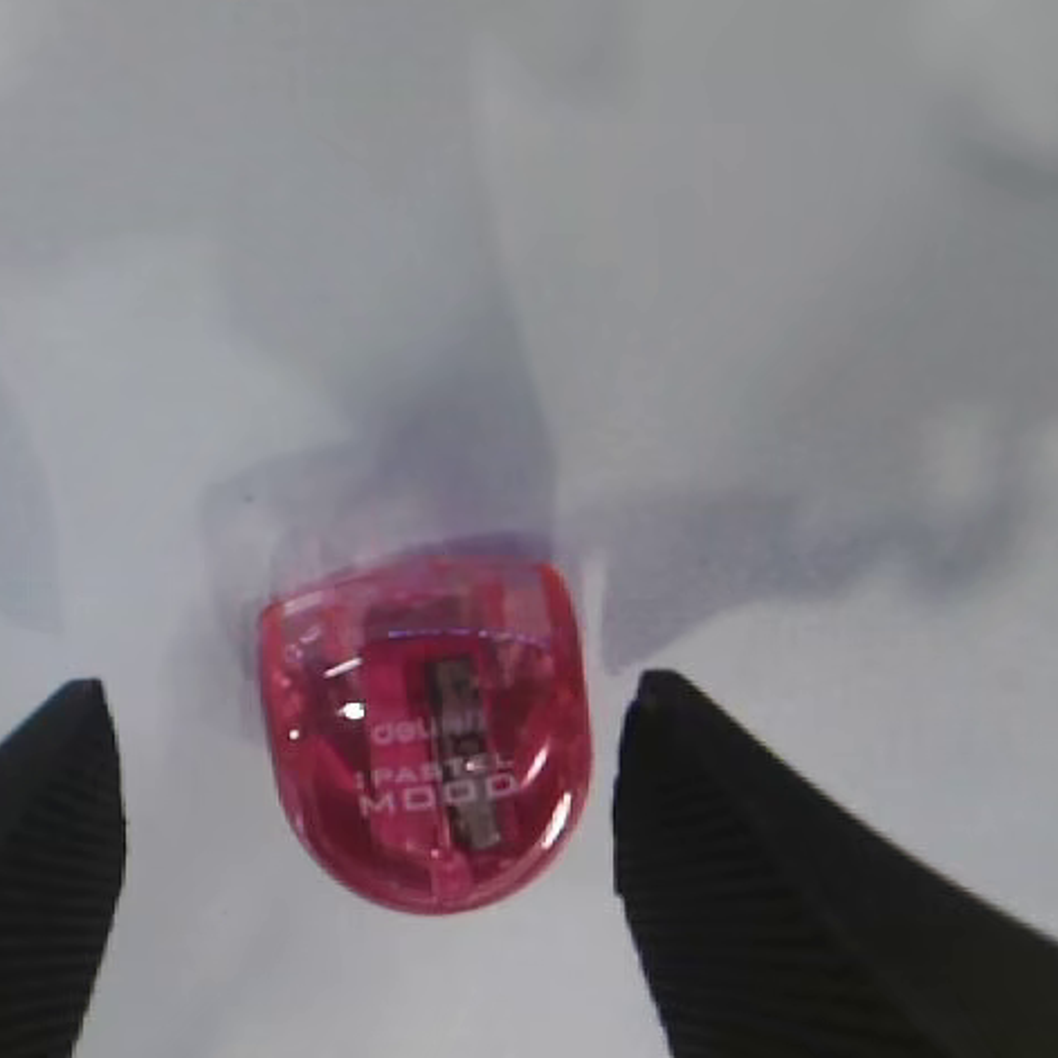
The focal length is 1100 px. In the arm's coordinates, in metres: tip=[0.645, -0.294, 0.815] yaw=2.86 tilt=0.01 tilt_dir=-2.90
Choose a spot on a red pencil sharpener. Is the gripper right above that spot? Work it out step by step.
Red pencil sharpener: at (423, 733)
Where the gripper would land: (364, 699)
Gap right in the picture ≈ 0.006 m
Gap up in the picture ≈ -0.002 m
Picture right, in the arm's axes = (cos(yaw), sin(yaw)) = (cos(2.86), sin(2.86)) = (-0.961, 0.278)
Picture up, in the arm's axes = (-sin(yaw), cos(yaw)) = (-0.278, -0.961)
Move = gap right · picture right + gap up · picture up = 0.006 · (-0.961, 0.278) + (-0.002) · (-0.278, -0.961) = (-0.005, 0.004) m
Target = tip + move = (0.645, -0.294) + (-0.005, 0.004) = (0.640, -0.290) m
Length of the move = √((-0.005)² + 0.004²) = 0.006 m
Lined up (within 0.02 m)? 0.006 < 0.02, so yes
